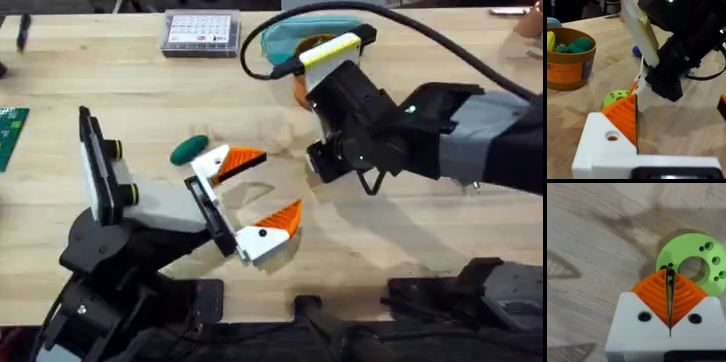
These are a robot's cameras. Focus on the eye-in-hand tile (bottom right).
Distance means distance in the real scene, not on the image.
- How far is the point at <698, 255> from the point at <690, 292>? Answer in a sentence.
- That's roughly 4.8 centimetres.
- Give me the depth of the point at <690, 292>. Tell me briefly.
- Approximately 16.5 centimetres.
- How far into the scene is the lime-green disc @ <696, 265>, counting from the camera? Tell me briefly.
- About 20.8 centimetres.
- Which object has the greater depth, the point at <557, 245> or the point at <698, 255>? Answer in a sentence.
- It would be the point at <557, 245>.
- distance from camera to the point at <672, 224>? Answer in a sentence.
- It's about 21.9 centimetres away.
